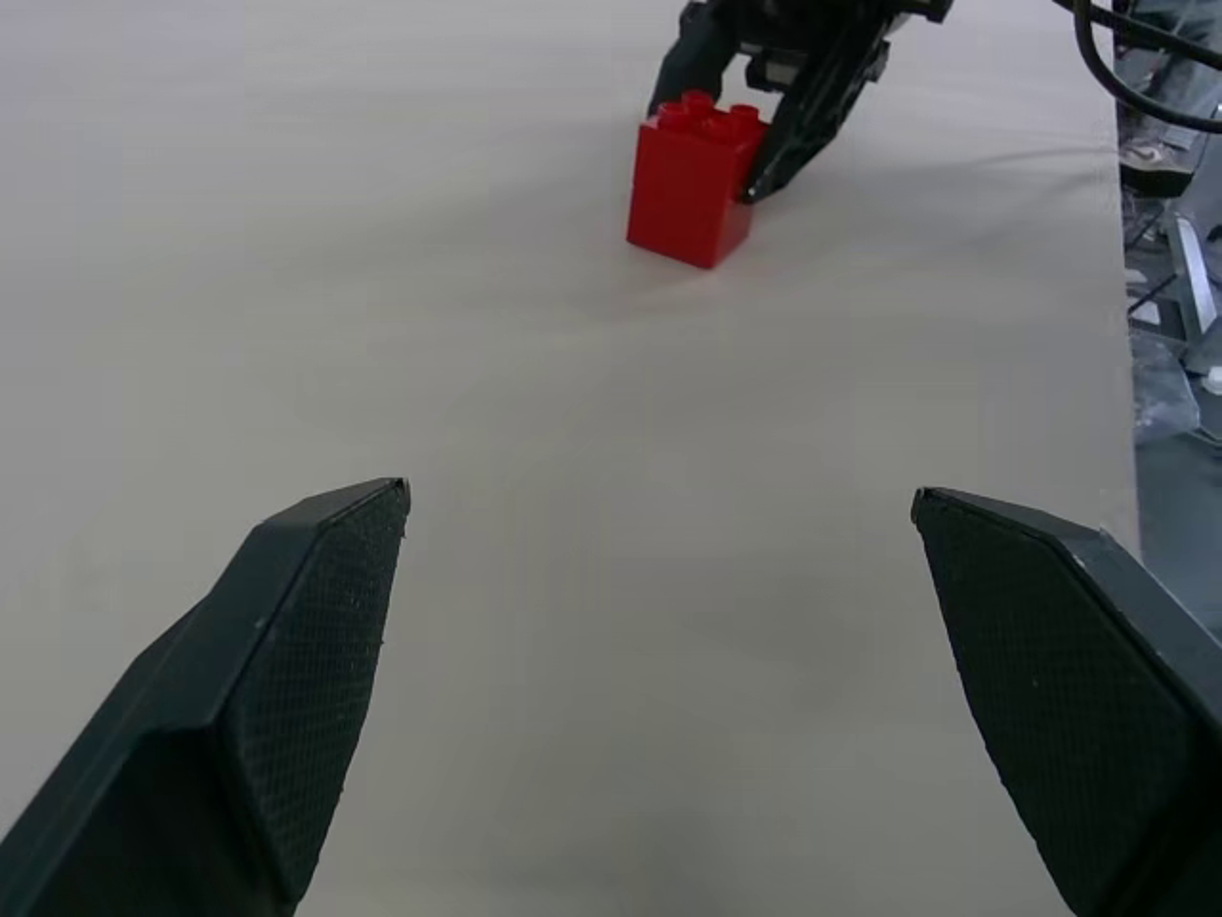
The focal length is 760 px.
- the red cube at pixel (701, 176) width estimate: 0.037 m
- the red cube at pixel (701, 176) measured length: 0.053 m
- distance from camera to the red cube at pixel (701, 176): 0.241 m
